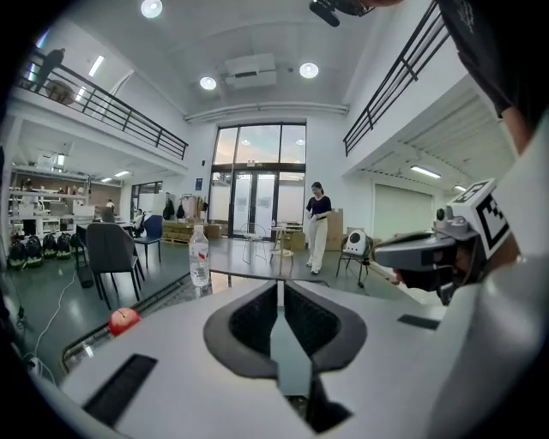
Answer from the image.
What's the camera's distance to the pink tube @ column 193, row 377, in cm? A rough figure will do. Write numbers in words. no pink tube in this image
